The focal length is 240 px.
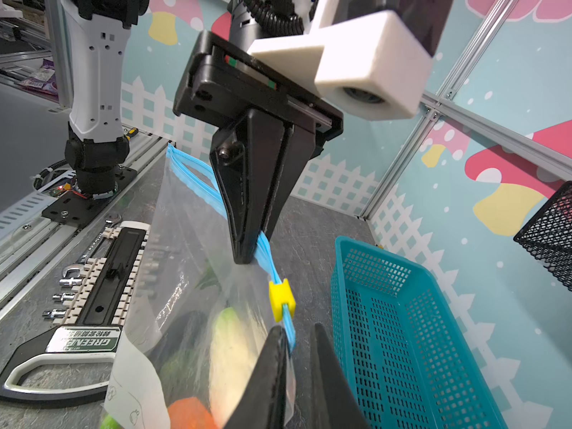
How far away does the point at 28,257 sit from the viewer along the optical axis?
41.1cm

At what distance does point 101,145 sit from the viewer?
17.34 inches

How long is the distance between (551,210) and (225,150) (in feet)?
1.172

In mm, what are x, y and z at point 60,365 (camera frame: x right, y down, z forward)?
(-283, 178, 325)

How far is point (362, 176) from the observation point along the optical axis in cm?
85.2

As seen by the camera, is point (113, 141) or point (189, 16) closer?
point (113, 141)

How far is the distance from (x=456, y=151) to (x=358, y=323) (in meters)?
0.495

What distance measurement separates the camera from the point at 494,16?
57.4 cm

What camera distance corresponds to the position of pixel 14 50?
0.876 metres

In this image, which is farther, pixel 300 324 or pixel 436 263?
pixel 436 263

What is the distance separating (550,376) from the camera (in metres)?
0.350

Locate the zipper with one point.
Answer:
[190, 167]

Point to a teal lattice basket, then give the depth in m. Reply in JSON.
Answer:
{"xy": [405, 315], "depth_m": 0.578}

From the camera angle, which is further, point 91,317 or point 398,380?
point 398,380

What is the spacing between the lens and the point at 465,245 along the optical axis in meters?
0.530

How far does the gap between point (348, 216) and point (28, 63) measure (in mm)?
1158

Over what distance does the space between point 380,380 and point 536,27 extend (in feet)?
2.570

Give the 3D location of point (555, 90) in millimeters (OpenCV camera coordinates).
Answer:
(527, -226, 433)

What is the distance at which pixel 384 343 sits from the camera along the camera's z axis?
0.510 metres
